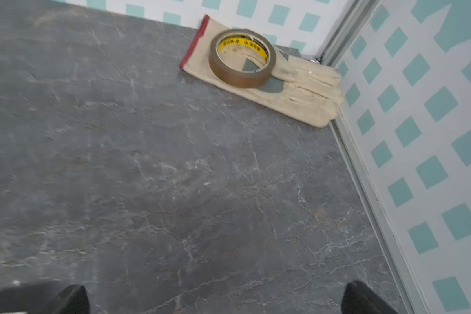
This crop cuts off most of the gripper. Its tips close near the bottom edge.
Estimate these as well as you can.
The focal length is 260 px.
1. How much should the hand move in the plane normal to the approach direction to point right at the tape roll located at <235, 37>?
0.031 meters to the right / 0.059 meters up
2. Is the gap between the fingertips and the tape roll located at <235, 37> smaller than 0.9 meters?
yes
